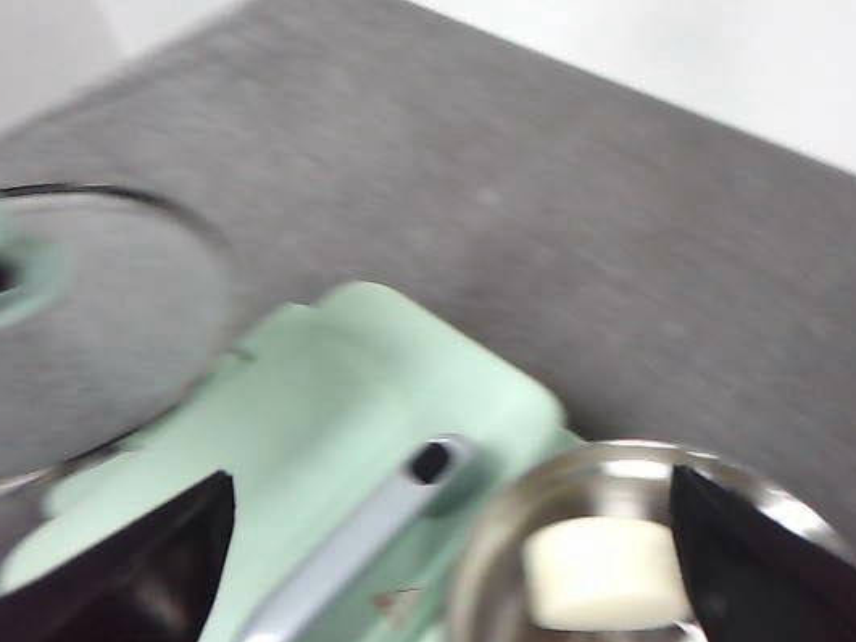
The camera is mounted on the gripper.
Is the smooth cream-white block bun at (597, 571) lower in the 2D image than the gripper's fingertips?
yes

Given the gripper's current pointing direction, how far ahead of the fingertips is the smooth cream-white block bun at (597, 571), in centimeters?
12cm

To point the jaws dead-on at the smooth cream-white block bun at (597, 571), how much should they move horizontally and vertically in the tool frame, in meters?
0.06m to the right, 0.12m down

